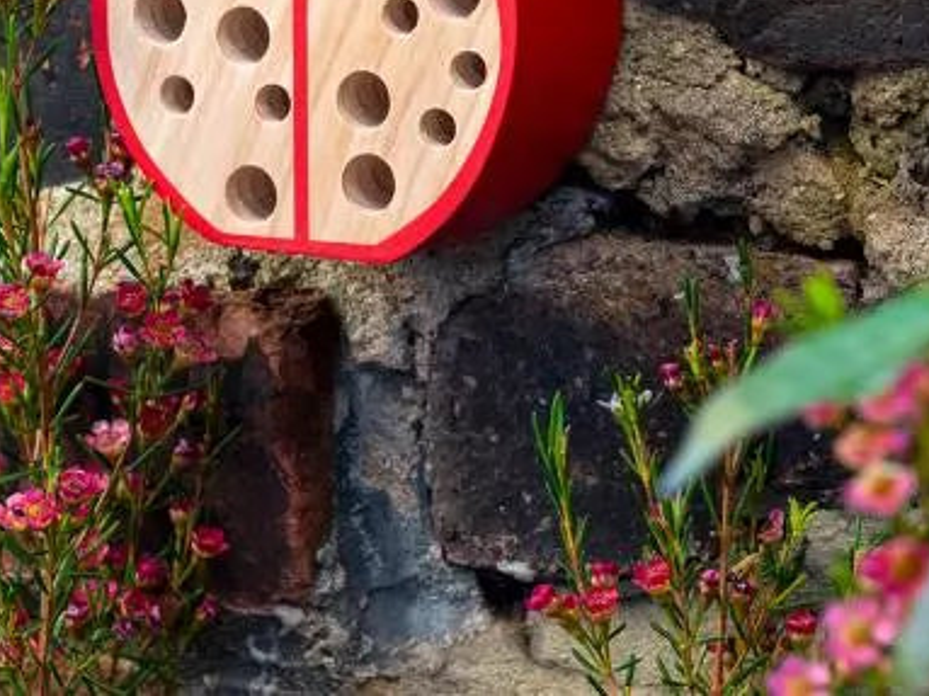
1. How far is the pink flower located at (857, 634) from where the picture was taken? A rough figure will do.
About 77 centimeters
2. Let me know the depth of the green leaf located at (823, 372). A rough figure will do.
About 71 centimeters
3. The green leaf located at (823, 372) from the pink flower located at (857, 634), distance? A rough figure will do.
About 9 centimeters
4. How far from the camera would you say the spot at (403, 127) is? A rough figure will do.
About 114 centimeters
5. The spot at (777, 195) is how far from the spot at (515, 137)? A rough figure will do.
About 8 centimeters
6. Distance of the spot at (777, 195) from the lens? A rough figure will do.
About 113 centimeters
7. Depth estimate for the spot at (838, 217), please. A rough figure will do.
About 112 centimeters
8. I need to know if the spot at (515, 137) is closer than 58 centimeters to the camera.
Nope
